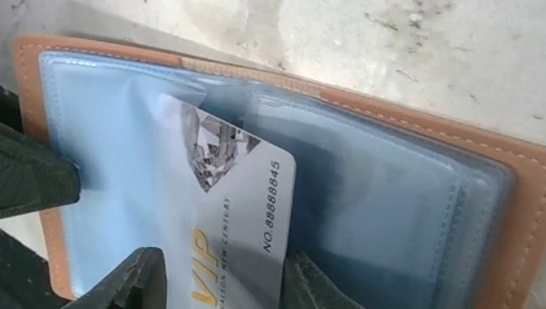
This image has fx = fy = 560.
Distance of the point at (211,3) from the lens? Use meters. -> 0.156 m
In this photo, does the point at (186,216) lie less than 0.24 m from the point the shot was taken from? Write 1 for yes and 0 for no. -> 1
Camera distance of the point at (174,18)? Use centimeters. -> 16.6 cm
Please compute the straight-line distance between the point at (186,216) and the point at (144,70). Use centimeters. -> 4.4 cm
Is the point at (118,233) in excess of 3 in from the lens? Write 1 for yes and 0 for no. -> 1
